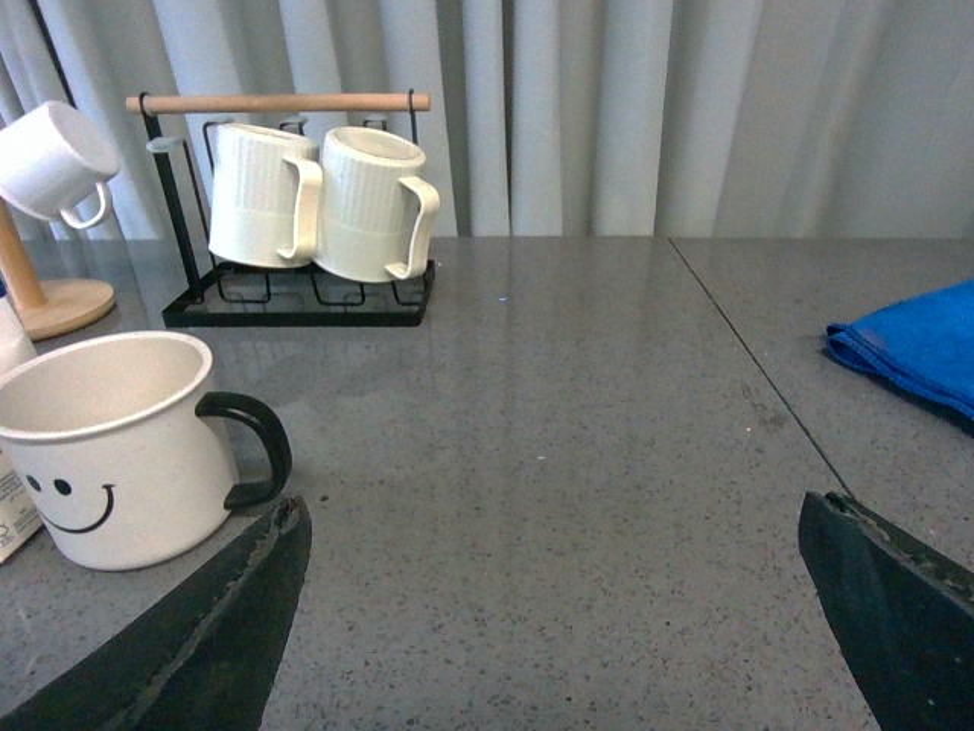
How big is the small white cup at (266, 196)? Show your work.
Physical size ≈ 10.1 cm
Edges: (261, 265), (271, 130)
Size in the image = sqrt((271 - 261)^2 + (265 - 130)^2) = 135 px
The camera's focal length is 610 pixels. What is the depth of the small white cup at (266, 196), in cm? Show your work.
Distance from the camera = focal length * physical size / size in the image = 610 * 10.1 / 135 = 45.6 cm
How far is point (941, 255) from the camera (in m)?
0.670
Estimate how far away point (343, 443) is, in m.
0.378
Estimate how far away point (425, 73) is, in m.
0.657
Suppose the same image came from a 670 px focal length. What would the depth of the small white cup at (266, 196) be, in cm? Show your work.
Distance from the camera = focal length * physical size / size in the image = 670 * 10.1 / 135 = 50.1 cm
